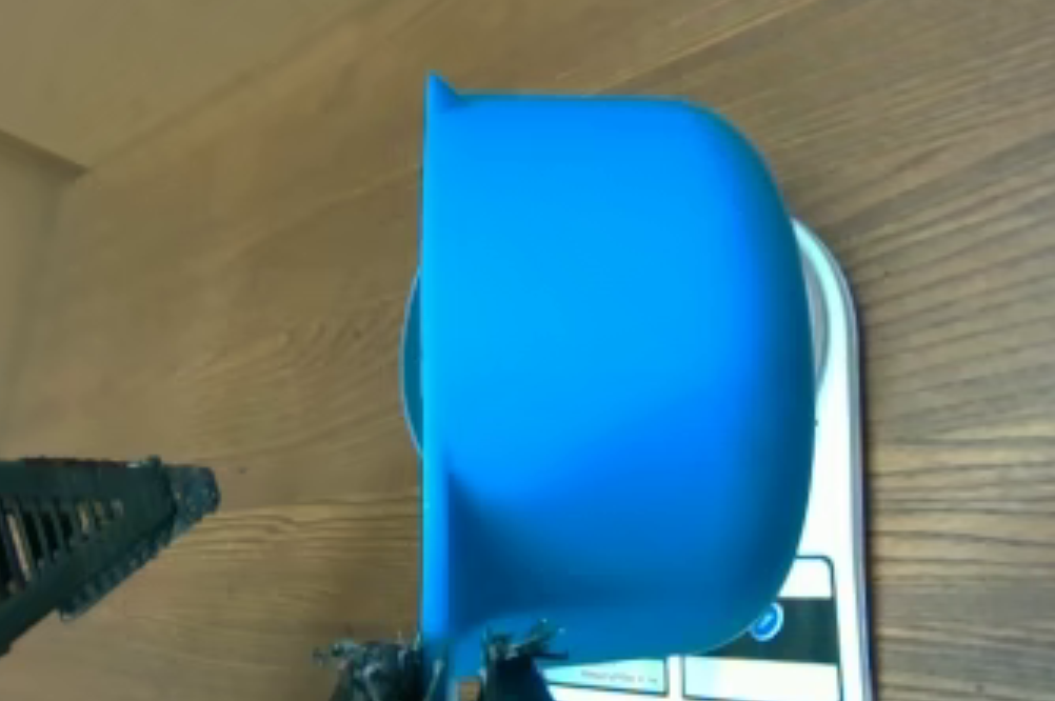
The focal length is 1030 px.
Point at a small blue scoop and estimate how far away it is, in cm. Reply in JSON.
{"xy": [611, 342], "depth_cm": 9.9}
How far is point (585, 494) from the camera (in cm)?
9.7
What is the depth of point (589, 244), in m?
0.103
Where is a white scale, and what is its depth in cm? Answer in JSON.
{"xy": [784, 680], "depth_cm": 37.7}
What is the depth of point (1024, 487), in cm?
35.5
